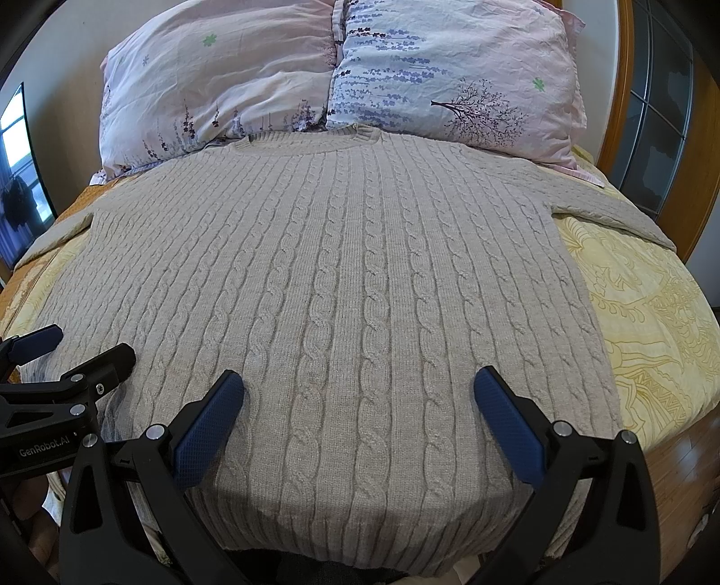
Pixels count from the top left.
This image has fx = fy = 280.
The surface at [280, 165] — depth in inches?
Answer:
Its depth is about 11.0 inches.
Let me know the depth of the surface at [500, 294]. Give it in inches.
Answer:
5.5 inches or so.
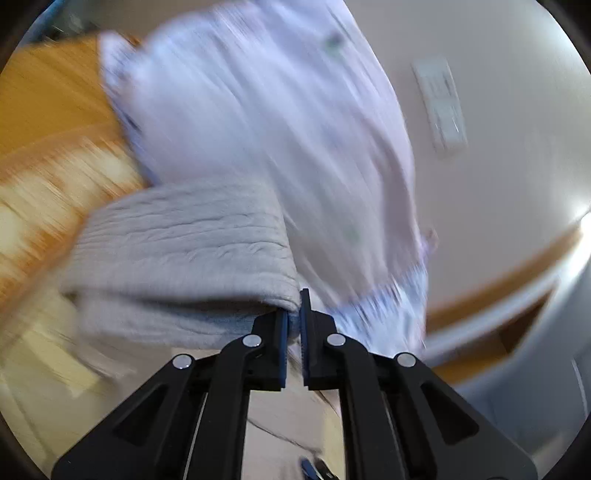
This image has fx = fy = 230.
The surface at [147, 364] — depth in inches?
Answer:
Its depth is about 6.1 inches.
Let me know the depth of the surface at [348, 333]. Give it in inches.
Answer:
17.4 inches or so.
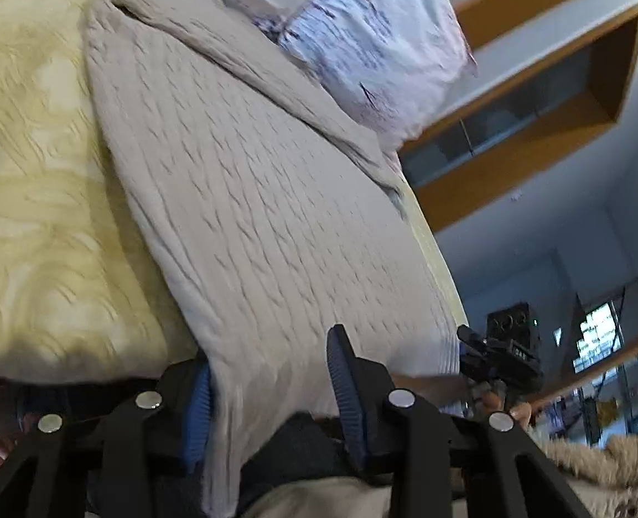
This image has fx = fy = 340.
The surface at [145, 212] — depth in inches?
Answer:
Its depth is about 4.3 inches.
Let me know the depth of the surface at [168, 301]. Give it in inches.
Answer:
4.5 inches or so.
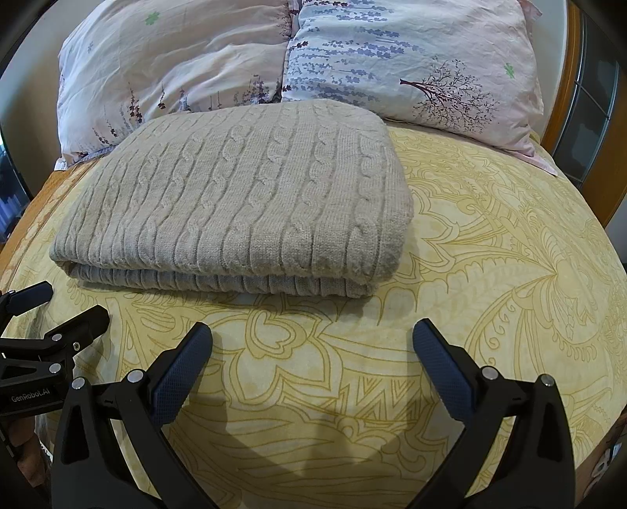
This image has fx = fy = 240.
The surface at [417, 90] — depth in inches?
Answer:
Its depth is about 8.8 inches.
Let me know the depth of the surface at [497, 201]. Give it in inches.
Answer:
7.1 inches or so.
